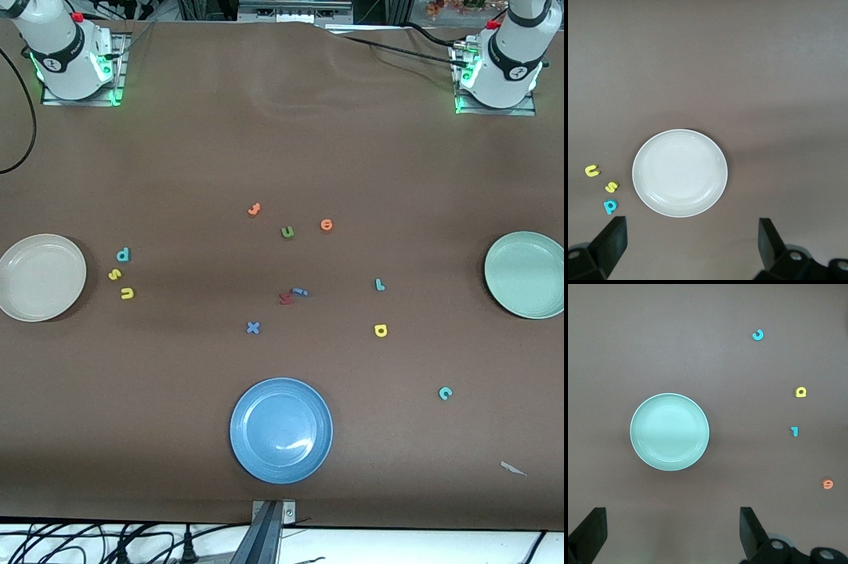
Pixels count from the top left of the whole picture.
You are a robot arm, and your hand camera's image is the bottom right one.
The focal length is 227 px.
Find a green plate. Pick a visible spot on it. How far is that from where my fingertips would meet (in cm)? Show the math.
Where the fingertips would meet: pixel (674, 512), depth: about 16.4 cm
Green plate: pixel (669, 431), depth: about 58.4 cm
Forward = object depth - fingertip depth = 58.4 - 16.4 = 42.0 cm
Right of the fingertips: about -3.7 cm
Down from the fingertips: about -4.9 cm
Total distance = sqrt(forward^2 + right^2 + down^2) = sqrt(42.0^2 + (-3.7)^2 + (-4.9)^2) = 42.4 cm
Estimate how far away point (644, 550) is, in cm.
65.0
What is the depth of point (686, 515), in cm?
62.9
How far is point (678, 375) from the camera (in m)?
0.563
